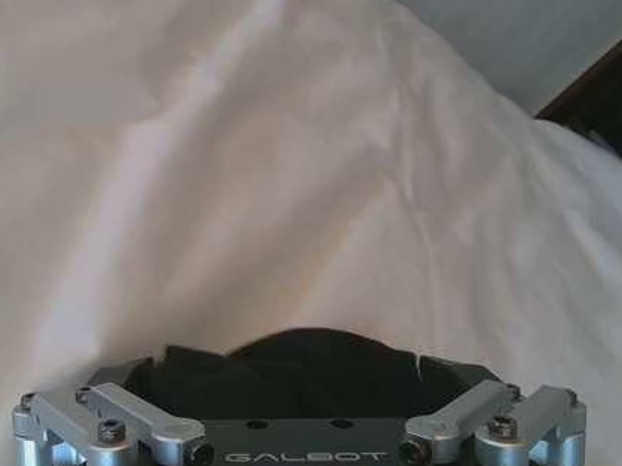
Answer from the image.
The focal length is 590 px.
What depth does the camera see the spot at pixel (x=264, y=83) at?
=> Close to 44.9 centimetres.
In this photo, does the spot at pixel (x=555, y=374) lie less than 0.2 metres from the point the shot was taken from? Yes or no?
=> No.
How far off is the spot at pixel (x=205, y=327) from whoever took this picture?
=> I'd estimate 24.5 centimetres.
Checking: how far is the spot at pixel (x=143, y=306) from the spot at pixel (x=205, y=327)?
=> Approximately 3.0 centimetres.
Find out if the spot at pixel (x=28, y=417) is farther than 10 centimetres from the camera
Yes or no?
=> Yes.
